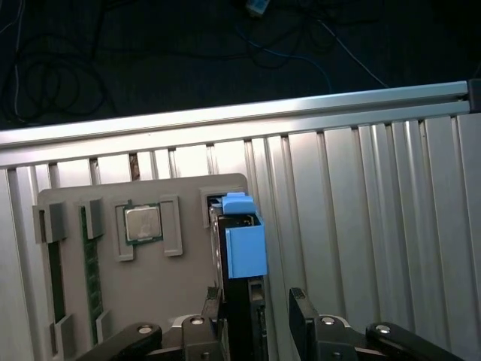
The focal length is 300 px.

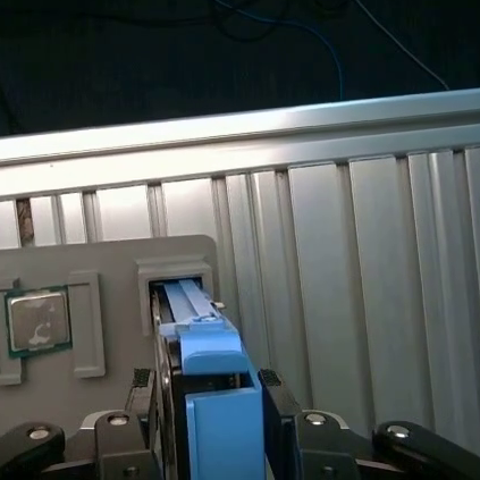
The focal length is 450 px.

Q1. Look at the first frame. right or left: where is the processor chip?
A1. left

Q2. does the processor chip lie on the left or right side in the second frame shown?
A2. left

